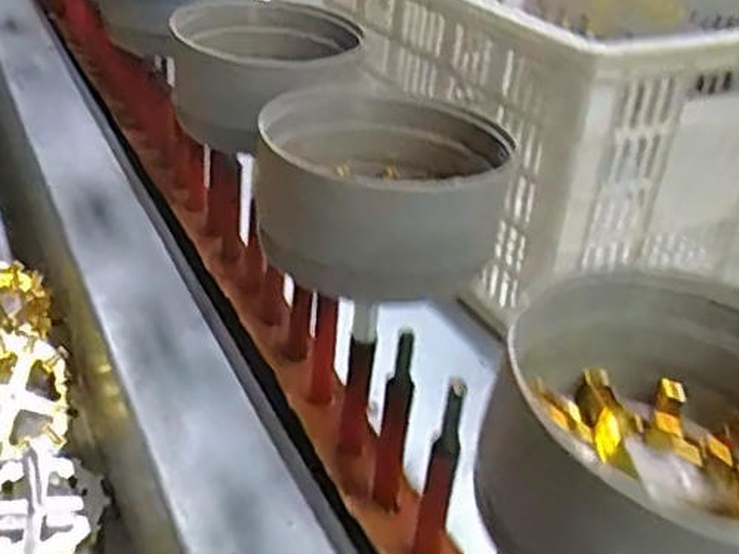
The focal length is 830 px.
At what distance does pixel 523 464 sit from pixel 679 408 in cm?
12.0

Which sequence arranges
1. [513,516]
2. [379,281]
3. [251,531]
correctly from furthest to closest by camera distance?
[251,531]
[379,281]
[513,516]

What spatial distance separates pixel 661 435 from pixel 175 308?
1.547ft

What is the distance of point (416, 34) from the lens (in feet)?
2.655

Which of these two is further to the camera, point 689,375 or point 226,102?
point 226,102

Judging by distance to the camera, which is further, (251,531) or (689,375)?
(251,531)

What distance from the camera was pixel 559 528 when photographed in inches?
10.21

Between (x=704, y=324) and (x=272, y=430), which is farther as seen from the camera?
(x=272, y=430)

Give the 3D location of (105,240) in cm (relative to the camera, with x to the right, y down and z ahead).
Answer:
(-25.9, -3.6, 80.4)

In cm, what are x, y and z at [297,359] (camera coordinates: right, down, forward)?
(-5.5, 6.3, 62.8)

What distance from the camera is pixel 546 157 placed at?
0.669 m

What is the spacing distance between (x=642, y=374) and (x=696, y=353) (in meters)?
0.026

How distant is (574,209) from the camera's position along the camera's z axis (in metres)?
0.676

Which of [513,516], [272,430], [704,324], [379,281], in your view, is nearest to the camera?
[513,516]

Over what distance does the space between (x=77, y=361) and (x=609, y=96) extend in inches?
22.36

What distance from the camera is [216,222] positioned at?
76.3 cm

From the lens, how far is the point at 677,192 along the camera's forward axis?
2.386 ft

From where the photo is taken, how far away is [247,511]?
1.759ft

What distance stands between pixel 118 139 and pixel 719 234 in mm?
666

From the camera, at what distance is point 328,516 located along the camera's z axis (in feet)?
1.723

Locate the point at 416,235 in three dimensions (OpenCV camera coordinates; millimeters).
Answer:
(22, -20, 404)

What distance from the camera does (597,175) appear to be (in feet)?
2.092

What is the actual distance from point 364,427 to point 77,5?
98.6 cm
